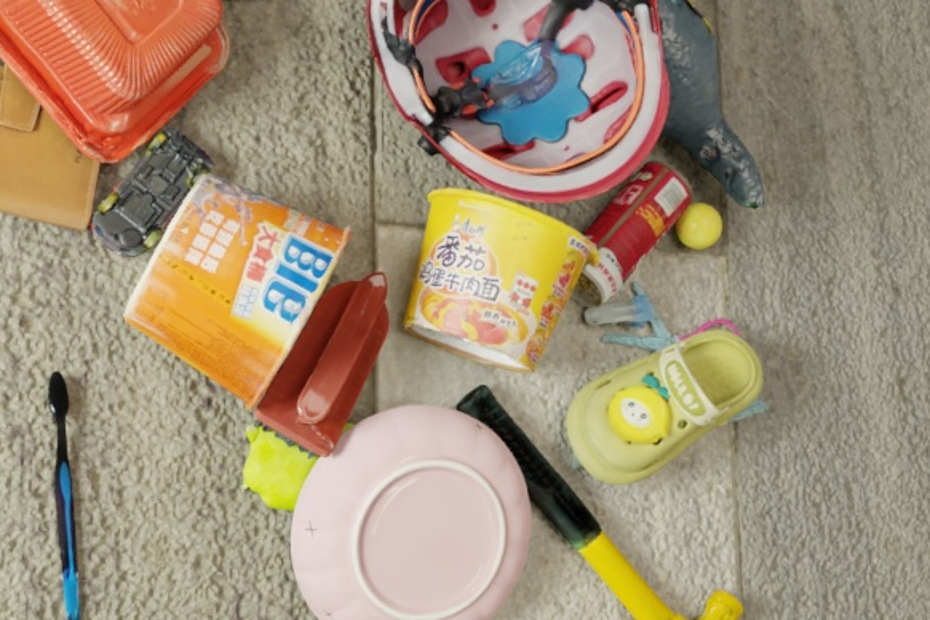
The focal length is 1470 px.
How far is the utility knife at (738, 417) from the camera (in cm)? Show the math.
Edges: (564, 436), (773, 408)
Physical size parallel to the image plane ~ 17.8 cm
Size in pixels = sqrt((773 - 564)**2 + (436 - 408)**2) = 211 px
Distance = focal length * physical size / size in pixels = 1470 * 17.8 / 211 = 124.0 cm
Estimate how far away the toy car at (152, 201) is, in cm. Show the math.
Edges: (195, 143), (106, 248)
Physical size parallel to the image plane ~ 10.2 cm
Size in pixels = sqrt((195 - 106)**2 + (248 - 143)**2) = 138 px
Distance = focal length * physical size / size in pixels = 1470 * 10.2 / 138 = 108.7 cm
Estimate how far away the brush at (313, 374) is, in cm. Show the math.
Edges: (383, 273), (288, 439)
Physical size parallel to the image plane ~ 14.1 cm
Size in pixels = sqrt((383 - 288)**2 + (439 - 273)**2) = 191 px
Distance = focal length * physical size / size in pixels = 1470 * 14.1 / 191 = 108.5 cm
